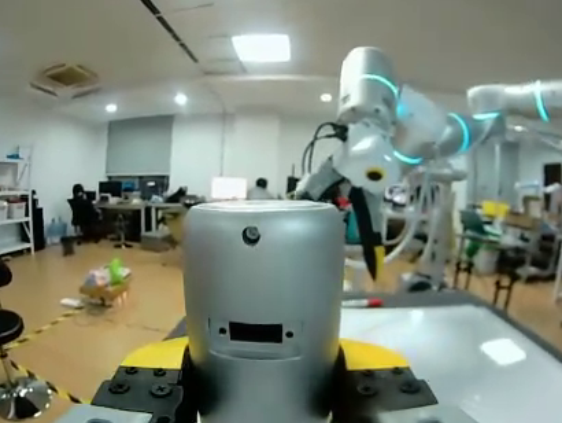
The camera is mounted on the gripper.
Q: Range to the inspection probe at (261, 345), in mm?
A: 72 mm.
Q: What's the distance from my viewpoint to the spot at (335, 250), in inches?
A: 3.1 in.
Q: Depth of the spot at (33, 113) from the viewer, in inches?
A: 129.3 in.
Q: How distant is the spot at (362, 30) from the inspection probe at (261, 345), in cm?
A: 311.6 cm.
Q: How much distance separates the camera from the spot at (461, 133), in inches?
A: 21.4 in.
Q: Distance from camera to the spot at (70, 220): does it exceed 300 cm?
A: Yes.
